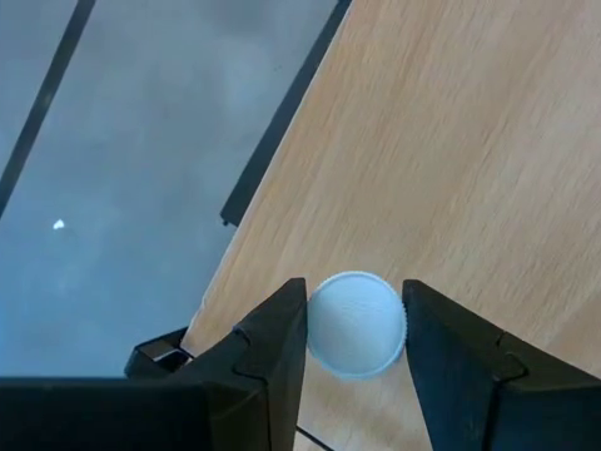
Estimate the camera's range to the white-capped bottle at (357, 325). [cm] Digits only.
10.1
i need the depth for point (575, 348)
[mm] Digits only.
135
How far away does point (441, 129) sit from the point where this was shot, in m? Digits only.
0.150
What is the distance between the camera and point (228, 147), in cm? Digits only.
99.3
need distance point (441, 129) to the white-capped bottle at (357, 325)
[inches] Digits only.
3.4
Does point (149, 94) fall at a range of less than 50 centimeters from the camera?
No.
